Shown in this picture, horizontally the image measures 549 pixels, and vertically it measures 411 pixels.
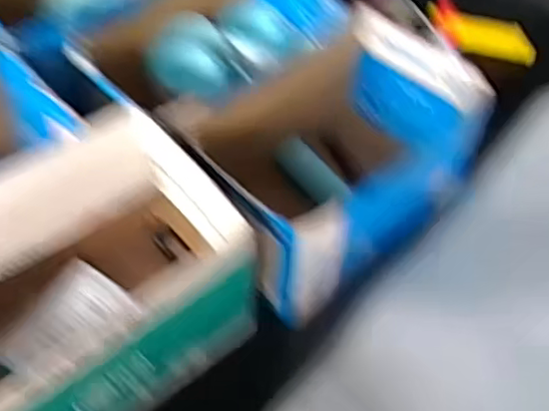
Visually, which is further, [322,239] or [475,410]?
[475,410]

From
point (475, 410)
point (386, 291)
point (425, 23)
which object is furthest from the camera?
point (386, 291)

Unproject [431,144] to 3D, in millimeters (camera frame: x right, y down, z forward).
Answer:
(180, -71, 685)

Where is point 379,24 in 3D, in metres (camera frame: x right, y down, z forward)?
(0.120, -0.207, 0.676)

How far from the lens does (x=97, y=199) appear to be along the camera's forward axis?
1.857 feet

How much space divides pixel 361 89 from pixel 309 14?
0.112 meters

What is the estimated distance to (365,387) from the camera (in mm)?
548

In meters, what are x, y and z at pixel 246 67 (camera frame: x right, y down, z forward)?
(-0.034, -0.168, 0.725)

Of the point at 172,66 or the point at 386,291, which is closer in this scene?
the point at 172,66

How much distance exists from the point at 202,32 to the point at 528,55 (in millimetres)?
489

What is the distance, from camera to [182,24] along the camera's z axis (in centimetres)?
70.9

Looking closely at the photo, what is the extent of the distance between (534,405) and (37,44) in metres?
0.692

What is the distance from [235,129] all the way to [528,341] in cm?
45.3

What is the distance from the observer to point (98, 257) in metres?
0.666

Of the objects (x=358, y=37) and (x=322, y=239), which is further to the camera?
(x=358, y=37)

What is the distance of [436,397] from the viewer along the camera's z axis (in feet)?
2.570

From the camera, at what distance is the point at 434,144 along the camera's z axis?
2.231 feet

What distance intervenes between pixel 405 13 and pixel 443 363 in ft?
1.603

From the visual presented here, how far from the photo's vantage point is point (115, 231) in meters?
0.667

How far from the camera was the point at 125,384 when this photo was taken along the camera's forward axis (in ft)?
1.610

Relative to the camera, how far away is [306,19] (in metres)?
0.737

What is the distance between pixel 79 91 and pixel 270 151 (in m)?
0.227

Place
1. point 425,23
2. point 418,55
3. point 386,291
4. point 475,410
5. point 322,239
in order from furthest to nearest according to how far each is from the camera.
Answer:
point 386,291, point 425,23, point 475,410, point 418,55, point 322,239
